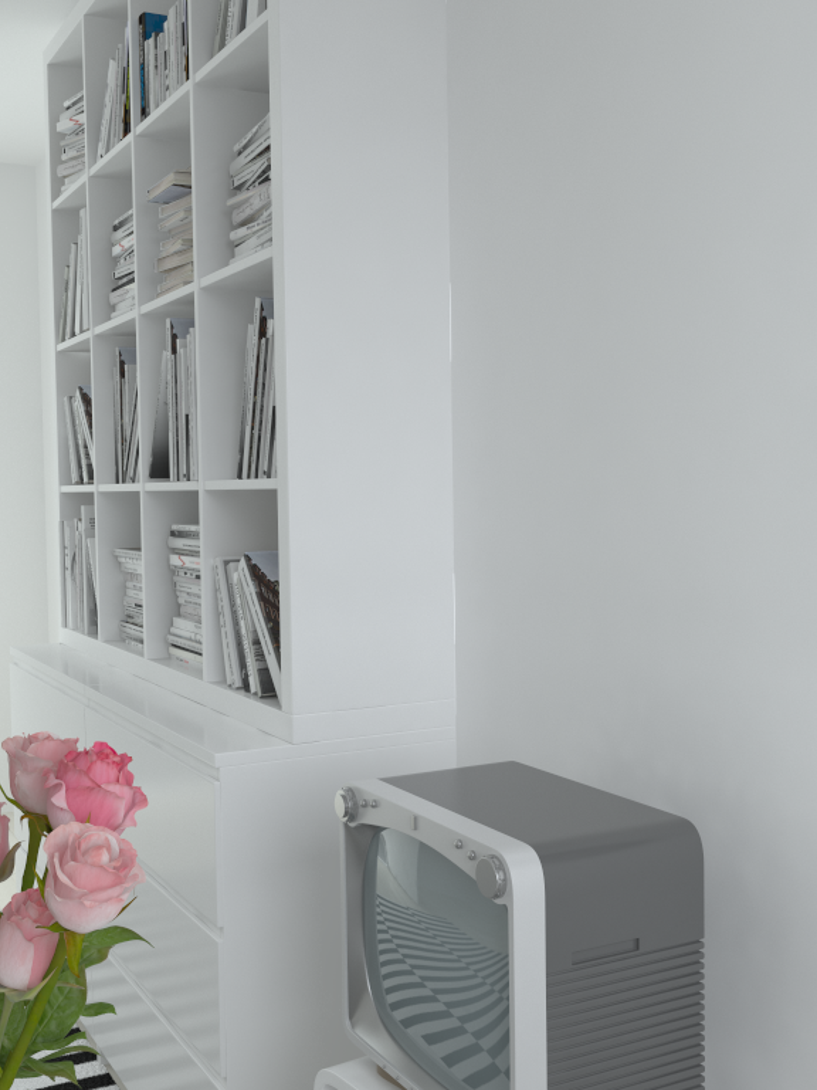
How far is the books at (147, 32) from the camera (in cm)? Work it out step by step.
Edge pixels: (159, 14), (142, 117)
True size ≈ 22.3 cm
Size in the image = √((159 - 142)² + (117 - 14)²) = 104 px
Focal length ≈ 1260 px
Distance from the camera = focal length × true size / size in the image = 1260 × 22.3 / 104 = 270.2 cm
